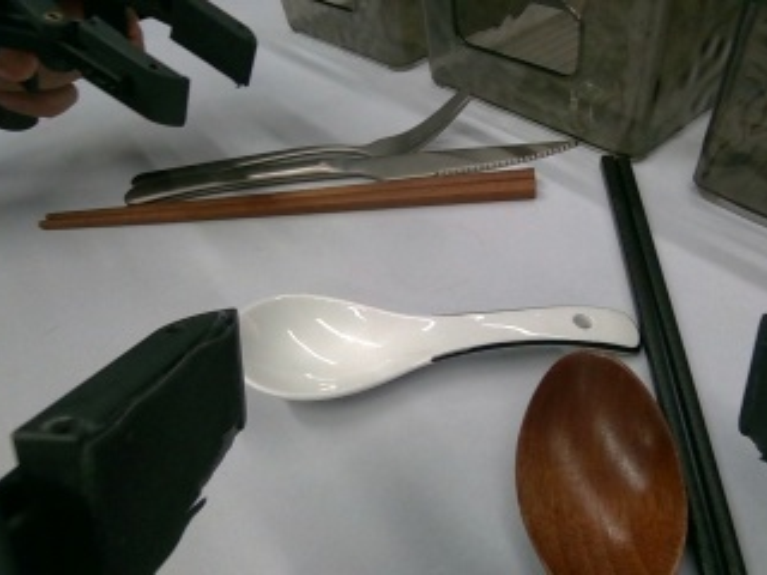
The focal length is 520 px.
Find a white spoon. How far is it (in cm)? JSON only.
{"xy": [327, 346], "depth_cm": 17.2}
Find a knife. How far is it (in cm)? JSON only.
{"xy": [444, 161], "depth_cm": 25.6}
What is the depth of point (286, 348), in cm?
17.0
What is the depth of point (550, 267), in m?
0.201
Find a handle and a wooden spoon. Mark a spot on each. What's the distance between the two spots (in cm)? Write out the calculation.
Handle: pixel (542, 327), depth ≈ 16.6 cm
Wooden spoon: pixel (598, 475), depth ≈ 13.6 cm
Difference across the image ≈ 3.8 cm
Depth difference = 16.6 − 13.6 = 3.0 cm
Straight-line distance = √(difference across the image² + depth difference²) = √(3.8² + 3.0²) = 4.8 cm
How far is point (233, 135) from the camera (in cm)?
31.1
